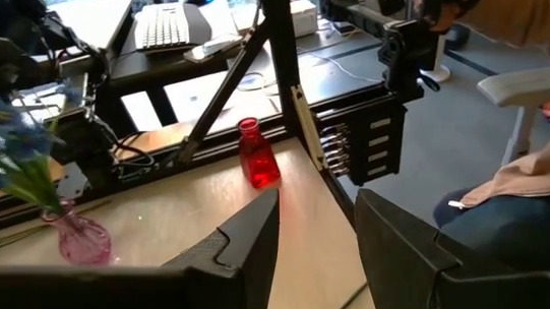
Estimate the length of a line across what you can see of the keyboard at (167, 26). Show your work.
True size ≈ 16.9 cm
Endpoints: (135, 28), (188, 26)
Size in the image = √((188 − 135)² + (28 − 26)²) = 53 px
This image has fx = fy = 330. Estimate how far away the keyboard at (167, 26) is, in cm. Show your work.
Distance = focal length × true size / size in the image = 330 × 16.9 / 53 = 105.2 cm
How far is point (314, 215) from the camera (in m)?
0.495
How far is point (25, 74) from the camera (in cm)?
36.1
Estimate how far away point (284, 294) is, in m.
0.406
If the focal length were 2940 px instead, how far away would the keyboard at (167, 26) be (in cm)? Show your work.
Distance = focal length × true size / size in the image = 2940 × 16.9 / 53 = 937.5 cm
